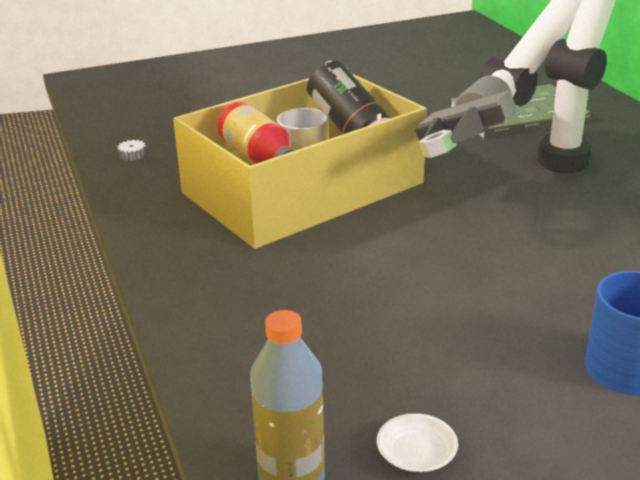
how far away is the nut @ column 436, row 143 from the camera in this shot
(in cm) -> 113
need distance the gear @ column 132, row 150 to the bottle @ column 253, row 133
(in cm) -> 29
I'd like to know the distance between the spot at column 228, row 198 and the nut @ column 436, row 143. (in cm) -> 29
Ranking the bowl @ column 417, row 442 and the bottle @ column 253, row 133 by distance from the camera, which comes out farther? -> bottle
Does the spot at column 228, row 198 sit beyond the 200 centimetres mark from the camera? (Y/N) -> N
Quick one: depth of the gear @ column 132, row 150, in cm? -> 143
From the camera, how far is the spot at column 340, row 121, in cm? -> 129
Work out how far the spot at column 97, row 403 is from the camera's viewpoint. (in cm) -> 230
